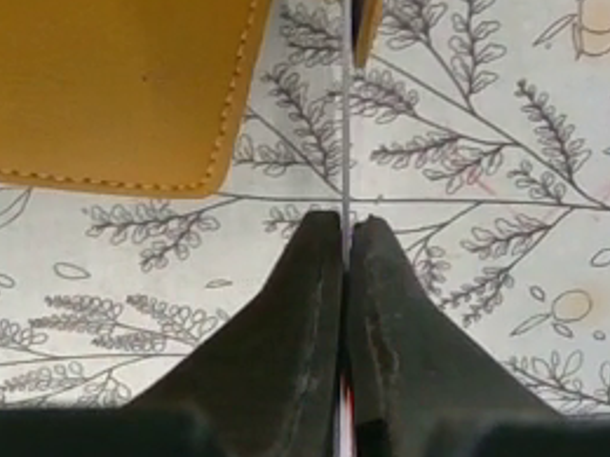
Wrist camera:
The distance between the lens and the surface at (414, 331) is 3.9 in.
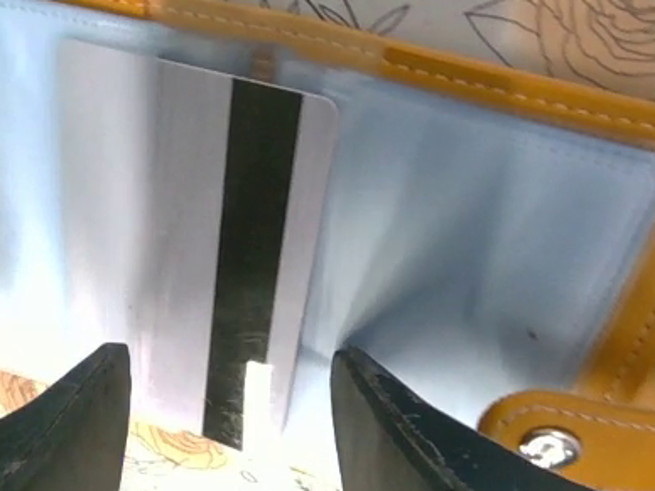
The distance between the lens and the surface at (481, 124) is 4.8 in.
